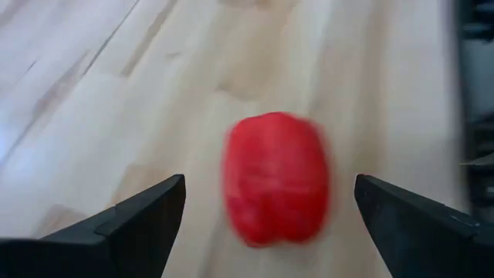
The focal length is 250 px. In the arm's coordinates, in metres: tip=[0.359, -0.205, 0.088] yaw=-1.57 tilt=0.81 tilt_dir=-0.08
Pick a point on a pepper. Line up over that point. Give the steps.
Pepper: at (278, 177)
Going straight down, the gripper lands at: (258, 209)
Gap right in the image ~ 0.012 m
Gap up in the image ~ 0.020 m
Image right, in the arm's axes = (cos(yaw), sin(yaw)) = (cos(-1.57), sin(-1.57)) = (0.001, -1.000)
Image up, in the arm's axes = (-sin(yaw), cos(yaw)) = (1.000, 0.001)
Move = gap right * image right + gap up * image up = 0.012 * (0.001, -1.000) + 0.020 * (1.000, 0.001) = (0.020, -0.012) m
Target = tip + move = (0.359, -0.205) + (0.020, -0.012) = (0.379, -0.217) m
Length of the move = sqrt(0.020**2 + (-0.012)**2) = 0.023 m
Already lined up (within 0.02 m)? 0.023 >= 0.02, so no
